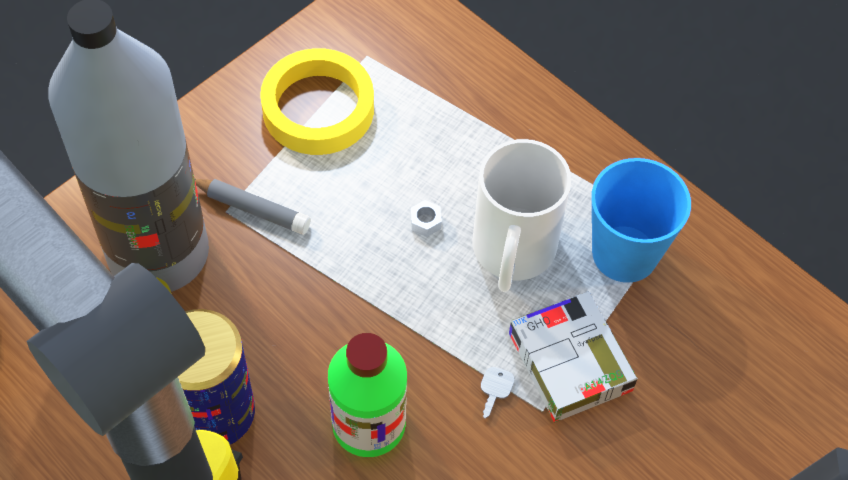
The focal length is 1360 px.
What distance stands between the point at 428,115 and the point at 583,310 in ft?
0.820

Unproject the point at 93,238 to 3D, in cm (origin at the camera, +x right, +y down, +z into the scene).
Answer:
(-28.6, -0.1, 118.2)

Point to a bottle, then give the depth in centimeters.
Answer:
[368, 396], 100.1 centimeters

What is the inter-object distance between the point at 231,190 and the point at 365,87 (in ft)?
0.517

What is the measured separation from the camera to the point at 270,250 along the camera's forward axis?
3.873ft

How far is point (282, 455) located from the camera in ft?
3.561

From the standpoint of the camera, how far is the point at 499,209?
108.2 centimetres

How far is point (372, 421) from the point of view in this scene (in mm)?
1024

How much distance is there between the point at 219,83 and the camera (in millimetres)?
1270

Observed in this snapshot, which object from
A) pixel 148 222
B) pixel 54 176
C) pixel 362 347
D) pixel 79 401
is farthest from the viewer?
pixel 54 176

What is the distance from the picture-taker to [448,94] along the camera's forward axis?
126.9 cm

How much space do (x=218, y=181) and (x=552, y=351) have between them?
329 millimetres

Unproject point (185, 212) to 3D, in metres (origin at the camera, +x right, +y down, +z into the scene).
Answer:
(-0.190, -0.022, 1.084)

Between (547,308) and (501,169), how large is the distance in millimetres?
122

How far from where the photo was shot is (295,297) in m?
1.158

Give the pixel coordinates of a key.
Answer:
(496, 386)

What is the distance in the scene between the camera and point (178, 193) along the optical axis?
1.056m

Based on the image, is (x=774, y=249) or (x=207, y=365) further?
(x=774, y=249)

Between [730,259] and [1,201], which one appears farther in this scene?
[730,259]
